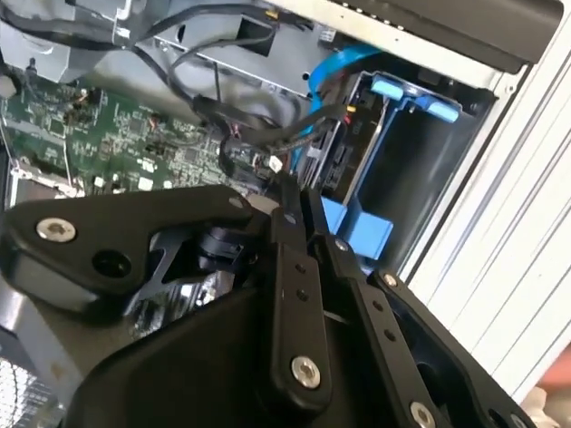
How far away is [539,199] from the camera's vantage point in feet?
1.166

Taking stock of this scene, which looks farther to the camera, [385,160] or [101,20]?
[385,160]

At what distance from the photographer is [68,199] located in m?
0.076

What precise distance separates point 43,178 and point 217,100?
200mm

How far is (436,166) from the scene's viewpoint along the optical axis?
22.9cm

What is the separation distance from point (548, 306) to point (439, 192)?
29.6 centimetres

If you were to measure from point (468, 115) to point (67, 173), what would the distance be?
1.198 feet

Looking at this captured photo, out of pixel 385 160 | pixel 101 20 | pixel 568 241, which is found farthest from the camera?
pixel 568 241

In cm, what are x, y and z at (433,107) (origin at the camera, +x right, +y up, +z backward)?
(7.8, 5.6, -18.8)

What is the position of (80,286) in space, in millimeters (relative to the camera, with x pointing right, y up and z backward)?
(-37, -13, -63)

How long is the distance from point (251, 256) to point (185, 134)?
0.264 metres

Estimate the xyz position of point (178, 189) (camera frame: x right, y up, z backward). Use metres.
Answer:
(-0.031, 0.007, -0.103)

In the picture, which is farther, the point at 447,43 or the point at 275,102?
the point at 275,102

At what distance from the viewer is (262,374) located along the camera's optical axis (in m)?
0.066

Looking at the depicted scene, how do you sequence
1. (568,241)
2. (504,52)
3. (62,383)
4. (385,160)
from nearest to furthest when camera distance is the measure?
(62,383) → (504,52) → (385,160) → (568,241)

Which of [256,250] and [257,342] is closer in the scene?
[257,342]

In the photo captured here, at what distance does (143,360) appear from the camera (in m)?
0.061

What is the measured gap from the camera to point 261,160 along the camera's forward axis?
0.346 metres

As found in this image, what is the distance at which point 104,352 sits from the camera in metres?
0.064

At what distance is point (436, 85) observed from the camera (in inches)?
7.51

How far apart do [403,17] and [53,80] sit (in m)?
0.244

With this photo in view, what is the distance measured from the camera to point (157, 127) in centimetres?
34.4

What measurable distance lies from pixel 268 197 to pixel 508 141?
0.298 meters
